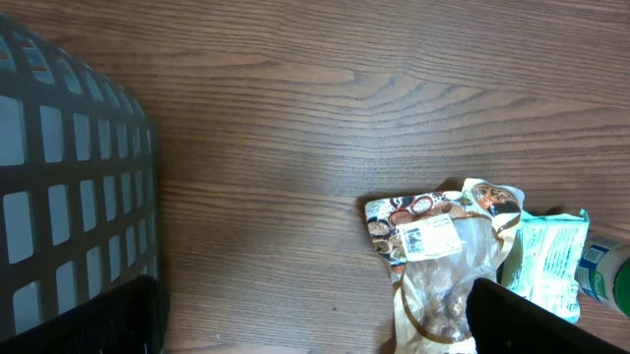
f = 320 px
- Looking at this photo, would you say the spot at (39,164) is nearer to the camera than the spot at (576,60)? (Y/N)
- Y
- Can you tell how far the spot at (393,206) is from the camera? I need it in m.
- 0.29 m
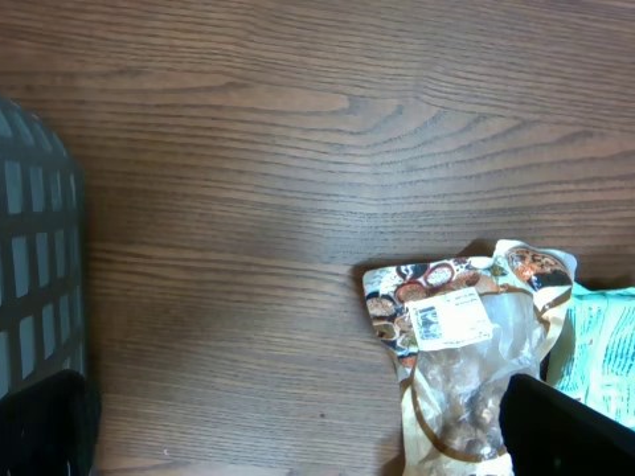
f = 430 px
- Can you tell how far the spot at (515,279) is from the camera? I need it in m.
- 0.30 m
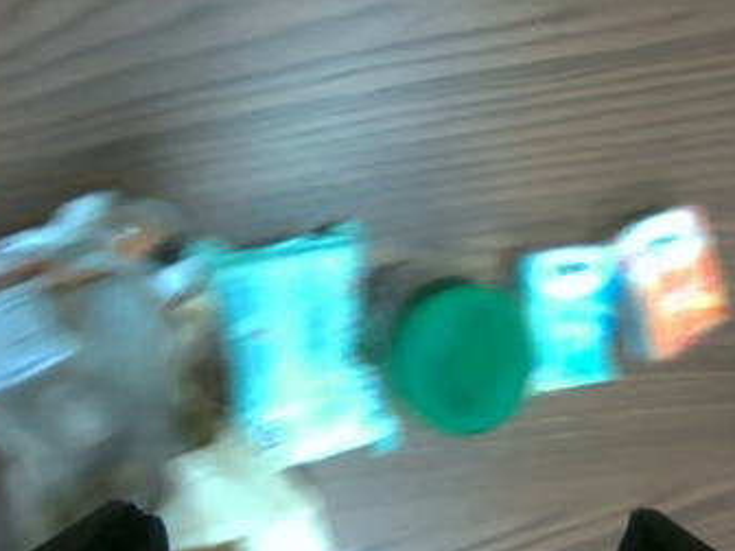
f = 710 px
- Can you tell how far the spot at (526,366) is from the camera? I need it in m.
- 0.30 m
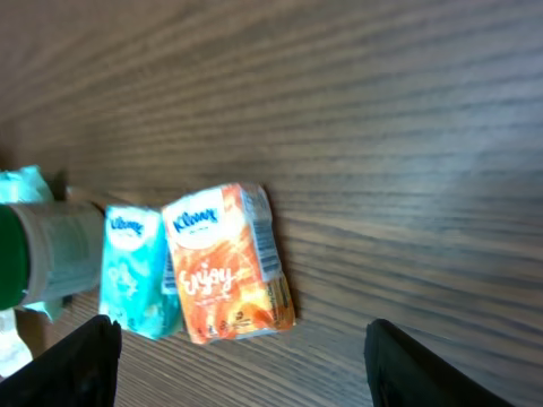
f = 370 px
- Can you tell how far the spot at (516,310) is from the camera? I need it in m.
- 0.14 m
